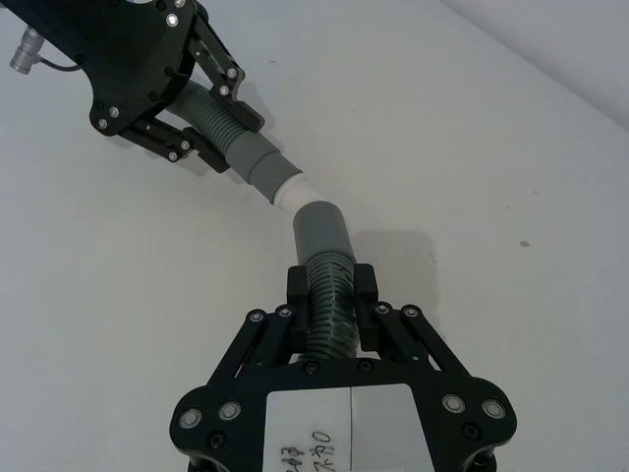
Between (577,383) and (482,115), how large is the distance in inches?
9.79

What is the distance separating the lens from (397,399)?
11.0cm

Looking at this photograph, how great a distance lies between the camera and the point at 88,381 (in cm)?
22.6

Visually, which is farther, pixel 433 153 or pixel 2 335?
pixel 433 153

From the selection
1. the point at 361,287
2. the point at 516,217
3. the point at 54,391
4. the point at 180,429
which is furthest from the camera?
the point at 516,217

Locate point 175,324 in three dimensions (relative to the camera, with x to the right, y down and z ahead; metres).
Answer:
(-0.089, 0.057, 0.243)

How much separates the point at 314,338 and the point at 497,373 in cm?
14.2

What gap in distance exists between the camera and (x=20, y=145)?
0.330 metres

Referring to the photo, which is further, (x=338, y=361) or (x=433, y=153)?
(x=433, y=153)

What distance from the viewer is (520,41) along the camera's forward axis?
1.488 feet

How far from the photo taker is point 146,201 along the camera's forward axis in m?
0.295

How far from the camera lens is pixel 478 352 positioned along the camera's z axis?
0.797 ft

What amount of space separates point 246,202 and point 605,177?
1.008 ft

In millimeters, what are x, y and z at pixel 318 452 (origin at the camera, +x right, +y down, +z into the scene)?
(1, 55, 96)

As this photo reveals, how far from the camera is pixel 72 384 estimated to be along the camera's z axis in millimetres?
225

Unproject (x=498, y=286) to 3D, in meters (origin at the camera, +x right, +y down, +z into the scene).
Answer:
(0.127, 0.036, 0.268)

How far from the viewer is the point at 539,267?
0.276 m

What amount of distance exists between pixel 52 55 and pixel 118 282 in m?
0.273

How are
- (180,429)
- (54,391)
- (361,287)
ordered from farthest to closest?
(54,391)
(361,287)
(180,429)

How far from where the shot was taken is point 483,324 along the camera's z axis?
253 mm

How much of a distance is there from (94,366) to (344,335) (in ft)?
0.542

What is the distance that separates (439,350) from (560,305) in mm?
173

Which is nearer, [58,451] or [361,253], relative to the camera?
[58,451]
